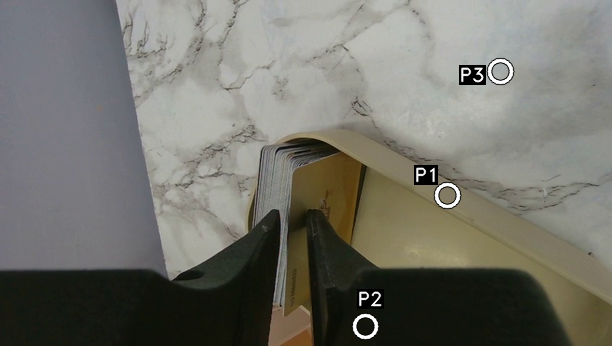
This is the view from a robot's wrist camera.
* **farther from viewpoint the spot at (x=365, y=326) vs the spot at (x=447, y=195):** the spot at (x=447, y=195)
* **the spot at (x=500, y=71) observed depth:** 144 mm
